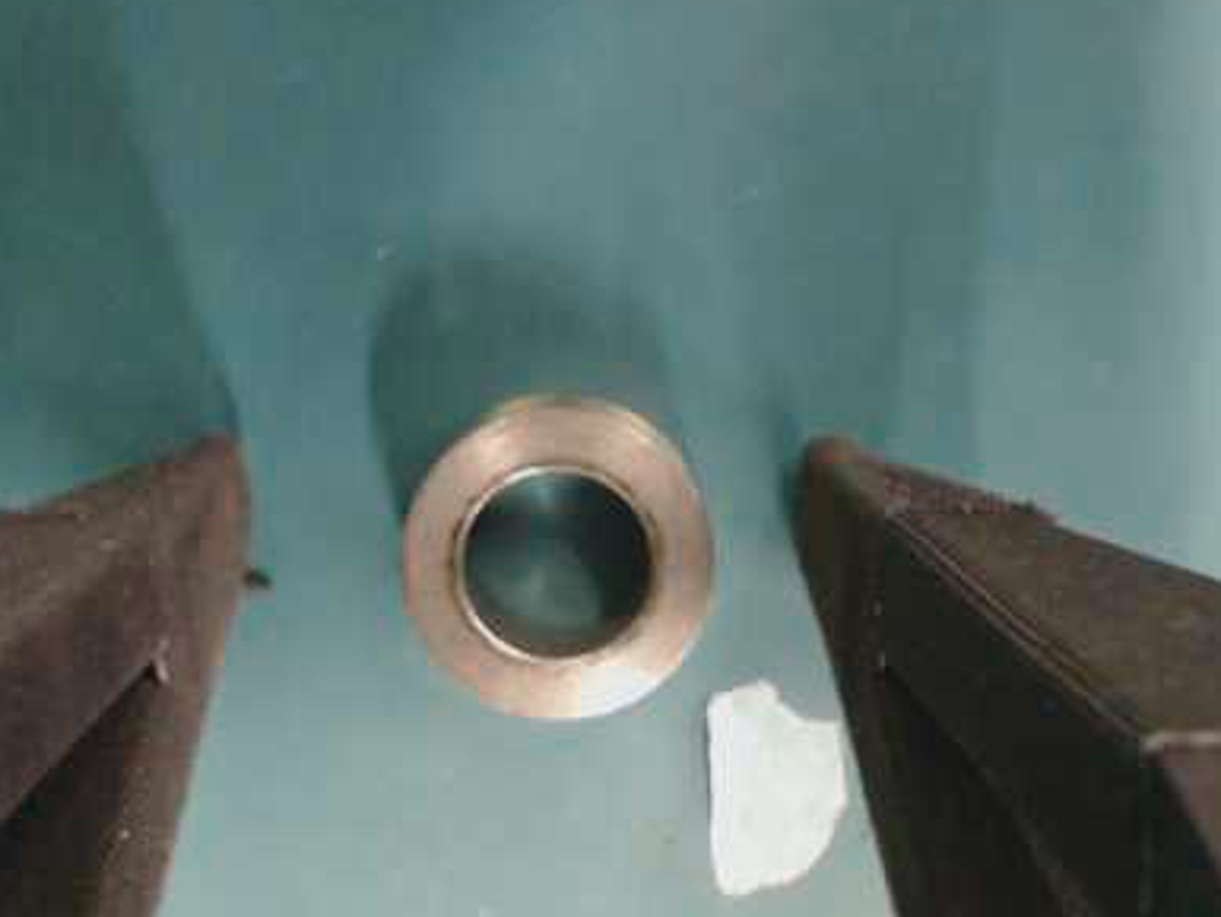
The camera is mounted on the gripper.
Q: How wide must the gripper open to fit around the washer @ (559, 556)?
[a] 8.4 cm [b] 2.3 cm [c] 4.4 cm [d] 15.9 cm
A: [b] 2.3 cm
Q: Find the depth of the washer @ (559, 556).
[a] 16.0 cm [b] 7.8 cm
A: [a] 16.0 cm
